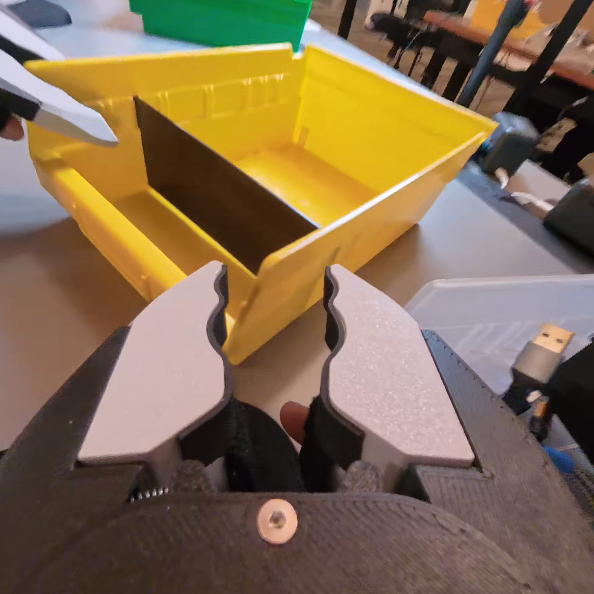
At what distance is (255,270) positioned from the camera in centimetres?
24.2

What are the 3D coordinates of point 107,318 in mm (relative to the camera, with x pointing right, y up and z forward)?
(-121, -13, 206)

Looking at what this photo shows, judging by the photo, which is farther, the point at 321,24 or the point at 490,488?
the point at 321,24

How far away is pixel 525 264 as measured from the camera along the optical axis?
0.355m

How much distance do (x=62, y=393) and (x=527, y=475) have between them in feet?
0.303

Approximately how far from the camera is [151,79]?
24.7 centimetres

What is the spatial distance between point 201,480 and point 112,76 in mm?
275

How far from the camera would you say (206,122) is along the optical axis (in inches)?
11.98

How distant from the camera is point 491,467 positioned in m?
0.065

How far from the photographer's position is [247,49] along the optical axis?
0.975 feet

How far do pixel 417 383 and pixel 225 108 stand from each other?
1.050 feet

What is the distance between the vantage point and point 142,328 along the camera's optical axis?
0.295ft

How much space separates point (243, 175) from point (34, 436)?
18.0 cm

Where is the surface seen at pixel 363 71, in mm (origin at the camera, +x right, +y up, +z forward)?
(62, 223, 331)

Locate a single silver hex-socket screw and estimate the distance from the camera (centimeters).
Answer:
(277, 520), 5.3 centimeters

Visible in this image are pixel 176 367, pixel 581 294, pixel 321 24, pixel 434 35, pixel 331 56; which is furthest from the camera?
pixel 321 24

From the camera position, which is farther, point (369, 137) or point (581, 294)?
point (369, 137)

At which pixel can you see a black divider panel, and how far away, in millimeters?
(222,194), 231 millimeters

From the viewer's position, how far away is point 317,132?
384 millimetres
